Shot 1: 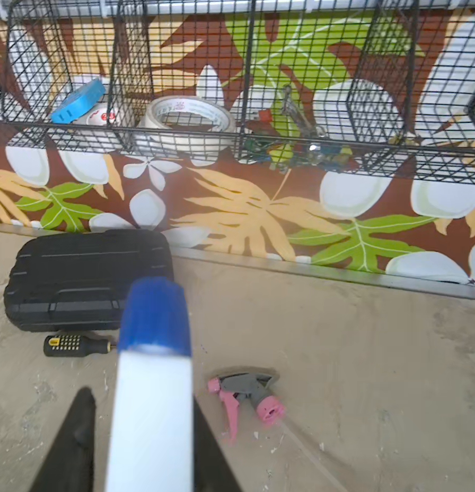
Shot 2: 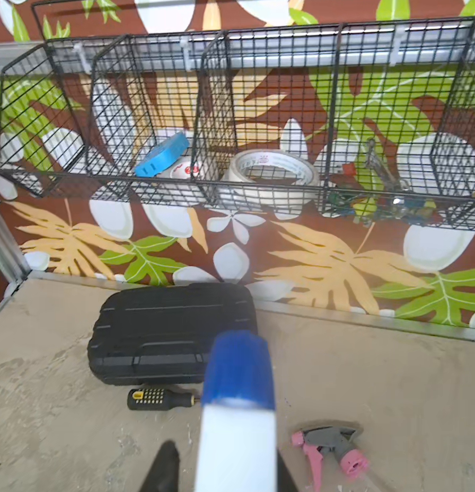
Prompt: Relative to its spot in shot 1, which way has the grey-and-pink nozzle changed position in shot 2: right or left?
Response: Right

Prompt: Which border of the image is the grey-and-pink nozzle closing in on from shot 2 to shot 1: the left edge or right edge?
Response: Left edge

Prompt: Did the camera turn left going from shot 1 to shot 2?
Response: Yes

